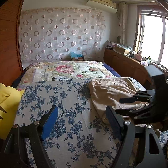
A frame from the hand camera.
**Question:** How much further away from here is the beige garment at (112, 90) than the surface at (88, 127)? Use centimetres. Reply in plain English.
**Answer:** by 11.6 cm

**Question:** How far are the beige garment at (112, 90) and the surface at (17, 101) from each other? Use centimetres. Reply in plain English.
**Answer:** My estimate is 56.0 cm.

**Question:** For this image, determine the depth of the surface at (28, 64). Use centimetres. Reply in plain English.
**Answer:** I'd estimate 173.5 cm.

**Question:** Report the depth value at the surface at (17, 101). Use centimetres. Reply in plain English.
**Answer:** 38.1 cm.

